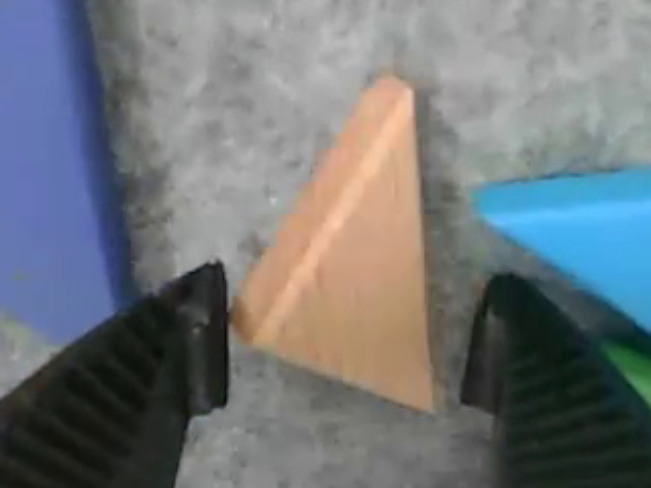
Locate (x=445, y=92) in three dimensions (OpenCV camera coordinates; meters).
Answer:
(0.014, -0.017, 0.105)

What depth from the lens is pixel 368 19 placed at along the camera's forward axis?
100 millimetres

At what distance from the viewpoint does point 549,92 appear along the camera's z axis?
0.103 m

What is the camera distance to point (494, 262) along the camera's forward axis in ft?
0.384

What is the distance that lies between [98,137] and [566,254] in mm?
55

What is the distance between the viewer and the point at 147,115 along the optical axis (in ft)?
0.359

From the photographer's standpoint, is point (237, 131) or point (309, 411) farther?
point (309, 411)

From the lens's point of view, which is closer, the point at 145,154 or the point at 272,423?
the point at 145,154

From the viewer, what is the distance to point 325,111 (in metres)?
0.107

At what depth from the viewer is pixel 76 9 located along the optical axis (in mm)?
98

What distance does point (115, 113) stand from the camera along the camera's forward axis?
0.110 m

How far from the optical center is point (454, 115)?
106 millimetres

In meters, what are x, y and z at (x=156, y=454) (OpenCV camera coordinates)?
(-0.018, 0.022, 0.102)

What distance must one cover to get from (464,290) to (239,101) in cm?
3.8

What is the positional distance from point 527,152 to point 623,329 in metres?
0.029

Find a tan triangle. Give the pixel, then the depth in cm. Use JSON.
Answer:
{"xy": [349, 252], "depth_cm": 10.8}

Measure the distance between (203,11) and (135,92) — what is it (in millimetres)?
14
